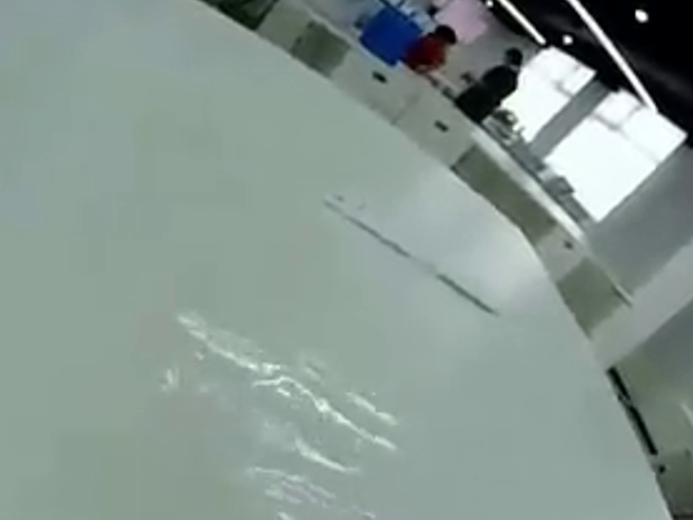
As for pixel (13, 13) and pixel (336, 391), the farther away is pixel (13, 13).
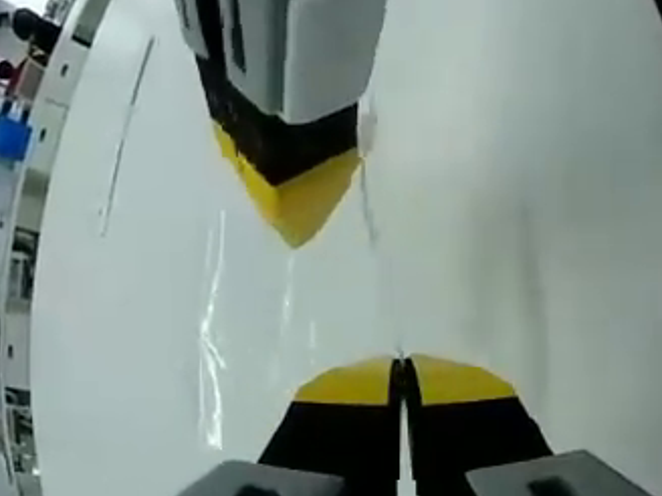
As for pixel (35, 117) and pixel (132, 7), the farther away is pixel (35, 117).
